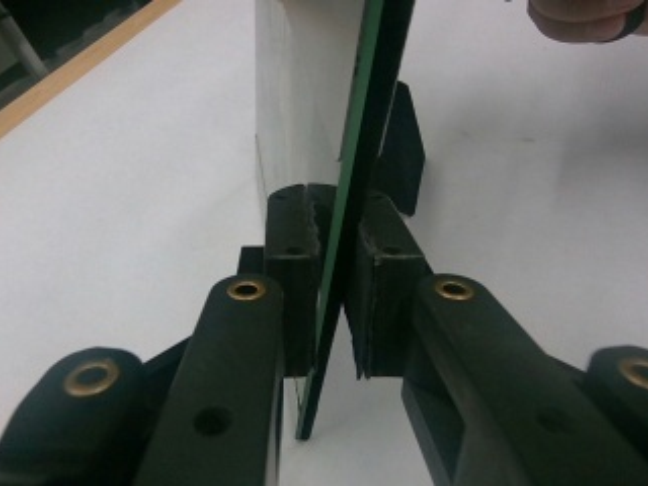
the panel at x=345, y=203 depth estimate - 82 mm
distance from camera to the spot at x=545, y=248 - 205 mm
estimated 3D distance, the panel at x=345, y=203 to the spot at x=29, y=120 - 384 mm
the spot at x=491, y=239 camera depth - 213 mm
the spot at x=75, y=252 camera depth - 247 mm
range the spot at x=132, y=189 to the spot at x=43, y=329 - 102 mm
farther from viewpoint the spot at x=29, y=120 vs the spot at x=43, y=329 - the spot at x=29, y=120
